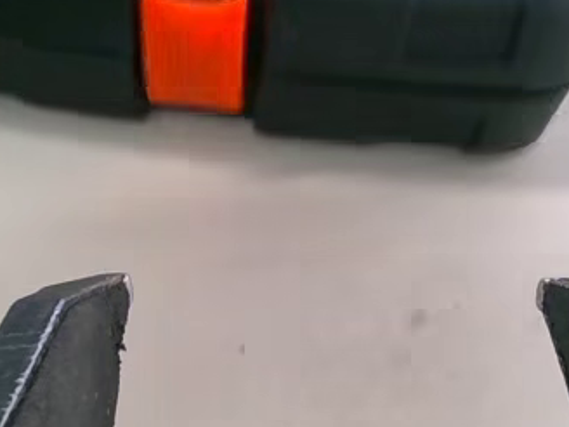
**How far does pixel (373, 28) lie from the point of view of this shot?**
around 7.6 in

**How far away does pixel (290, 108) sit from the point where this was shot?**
around 8.2 in

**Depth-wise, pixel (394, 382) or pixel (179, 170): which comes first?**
pixel (394, 382)

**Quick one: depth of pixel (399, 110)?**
around 8.3 in

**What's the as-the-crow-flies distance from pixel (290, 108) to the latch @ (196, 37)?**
around 1.4 in

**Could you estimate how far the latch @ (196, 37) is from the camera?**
around 7.5 in

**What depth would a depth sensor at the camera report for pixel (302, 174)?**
around 8.1 in

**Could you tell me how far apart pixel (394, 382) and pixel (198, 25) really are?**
around 4.2 in

